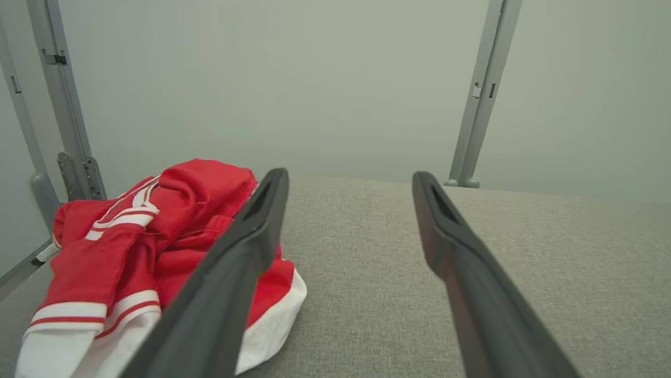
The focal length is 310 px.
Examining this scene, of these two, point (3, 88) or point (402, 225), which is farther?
point (3, 88)

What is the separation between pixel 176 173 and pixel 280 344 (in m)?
0.180

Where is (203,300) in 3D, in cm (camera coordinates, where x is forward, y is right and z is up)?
(6.7, -2.7, -2.3)

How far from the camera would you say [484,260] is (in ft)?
0.248

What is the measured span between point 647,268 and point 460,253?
41.1 centimetres

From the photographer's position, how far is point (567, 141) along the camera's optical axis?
0.646 meters

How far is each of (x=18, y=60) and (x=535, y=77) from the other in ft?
3.201

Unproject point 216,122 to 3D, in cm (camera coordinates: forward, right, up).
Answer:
(64.7, -24.8, 13.9)

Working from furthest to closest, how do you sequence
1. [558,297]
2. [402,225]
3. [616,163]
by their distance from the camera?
1. [616,163]
2. [402,225]
3. [558,297]

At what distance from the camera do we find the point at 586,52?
1.806 ft

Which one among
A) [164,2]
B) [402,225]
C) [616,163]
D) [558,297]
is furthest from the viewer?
[616,163]

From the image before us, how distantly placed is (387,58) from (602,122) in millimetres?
476

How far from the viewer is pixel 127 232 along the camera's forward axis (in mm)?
220

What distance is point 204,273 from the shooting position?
0.072 metres

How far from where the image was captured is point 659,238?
39.0cm

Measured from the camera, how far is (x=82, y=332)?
0.183 metres

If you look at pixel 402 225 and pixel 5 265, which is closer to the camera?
pixel 402 225

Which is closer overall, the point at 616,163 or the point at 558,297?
the point at 558,297

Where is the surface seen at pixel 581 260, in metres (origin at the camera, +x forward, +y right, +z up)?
(0.337, 0.269, -0.079)

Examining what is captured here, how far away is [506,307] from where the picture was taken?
6.6 cm

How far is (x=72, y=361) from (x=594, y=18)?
81.4 centimetres

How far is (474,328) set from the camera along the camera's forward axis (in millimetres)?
66

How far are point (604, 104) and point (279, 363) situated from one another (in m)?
0.756
